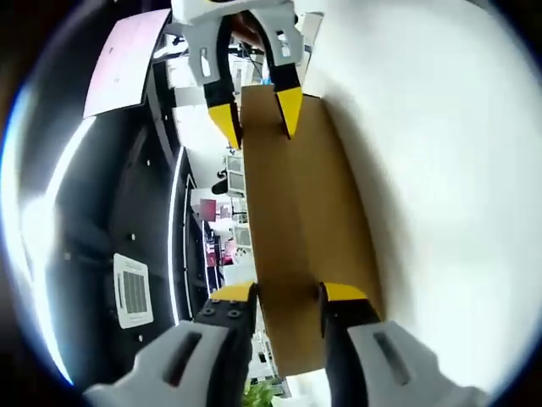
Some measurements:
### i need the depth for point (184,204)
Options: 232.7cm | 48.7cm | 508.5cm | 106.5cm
508.5cm

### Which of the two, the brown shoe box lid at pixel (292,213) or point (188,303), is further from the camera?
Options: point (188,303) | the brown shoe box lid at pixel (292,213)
point (188,303)

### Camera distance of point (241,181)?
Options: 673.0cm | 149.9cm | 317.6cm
317.6cm

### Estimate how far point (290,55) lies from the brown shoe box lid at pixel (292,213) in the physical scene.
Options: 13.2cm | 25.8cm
13.2cm

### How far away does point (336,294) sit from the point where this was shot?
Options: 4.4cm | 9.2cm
9.2cm

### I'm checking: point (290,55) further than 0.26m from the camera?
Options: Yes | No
No

